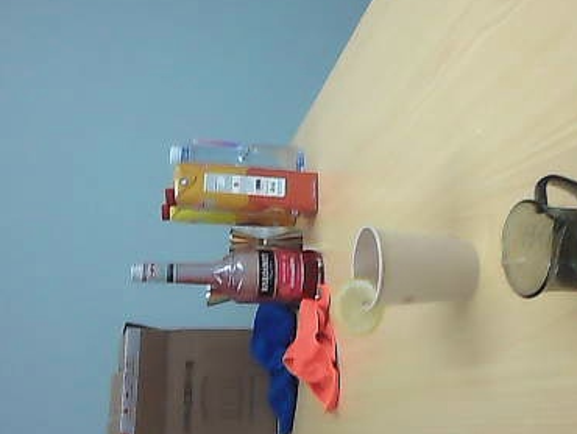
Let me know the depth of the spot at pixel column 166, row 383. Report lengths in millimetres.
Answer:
1330 mm
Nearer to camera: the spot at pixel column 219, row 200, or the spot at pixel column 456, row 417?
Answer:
the spot at pixel column 456, row 417
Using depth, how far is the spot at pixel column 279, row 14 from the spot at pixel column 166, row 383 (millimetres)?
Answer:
1558 mm
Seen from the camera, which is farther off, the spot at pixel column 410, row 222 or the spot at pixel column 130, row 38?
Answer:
the spot at pixel column 130, row 38
